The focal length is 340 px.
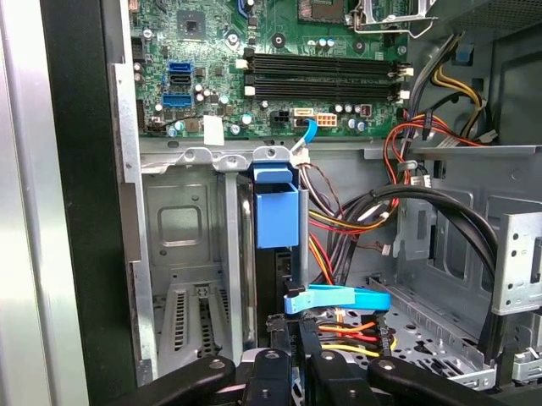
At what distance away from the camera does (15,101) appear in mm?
111

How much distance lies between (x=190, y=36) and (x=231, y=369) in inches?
10.06

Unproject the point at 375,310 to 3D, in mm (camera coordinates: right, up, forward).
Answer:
(54, -53, 172)

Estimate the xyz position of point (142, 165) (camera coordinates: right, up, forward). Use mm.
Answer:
(-56, 18, 147)

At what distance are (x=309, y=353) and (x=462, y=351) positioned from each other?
16.1 cm

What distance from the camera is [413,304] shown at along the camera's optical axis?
0.992 ft

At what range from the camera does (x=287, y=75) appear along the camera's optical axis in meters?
0.288

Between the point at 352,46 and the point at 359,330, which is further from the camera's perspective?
the point at 352,46

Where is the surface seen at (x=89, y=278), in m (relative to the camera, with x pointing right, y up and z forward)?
(-0.070, -0.028, 0.128)

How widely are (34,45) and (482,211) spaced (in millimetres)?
276

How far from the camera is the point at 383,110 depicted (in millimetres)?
319

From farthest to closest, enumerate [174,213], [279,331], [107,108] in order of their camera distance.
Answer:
[174,213] > [279,331] > [107,108]

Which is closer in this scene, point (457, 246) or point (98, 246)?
point (98, 246)

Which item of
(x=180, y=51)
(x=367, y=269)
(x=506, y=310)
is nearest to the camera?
(x=506, y=310)

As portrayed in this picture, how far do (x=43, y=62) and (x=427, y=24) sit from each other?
11.84 inches

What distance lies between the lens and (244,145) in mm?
297

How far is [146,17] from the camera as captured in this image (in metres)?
0.259

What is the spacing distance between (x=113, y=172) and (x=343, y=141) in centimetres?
24.4

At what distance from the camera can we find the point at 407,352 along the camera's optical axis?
0.761ft

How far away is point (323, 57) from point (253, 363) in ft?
0.857

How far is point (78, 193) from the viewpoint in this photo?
0.122 meters

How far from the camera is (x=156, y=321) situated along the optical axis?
0.830 ft
